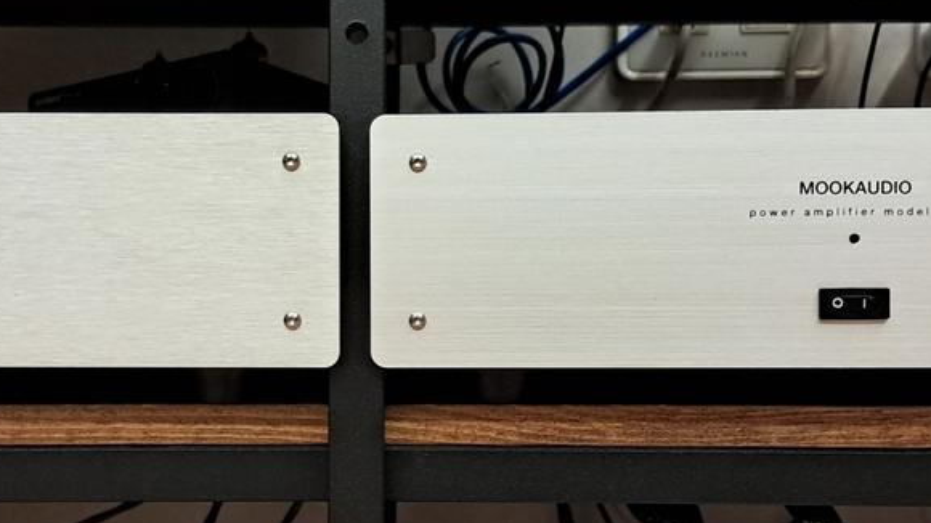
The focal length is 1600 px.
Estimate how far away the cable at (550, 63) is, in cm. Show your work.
Endpoints: (419, 78), (651, 29)
Real size ≈ 16.8 cm
Apparent size = √((651 - 419)² + (78 - 29)²) = 237 px
Depth = focal length · real size / apparent size = 1600 · 16.8 / 237 = 113.4 cm
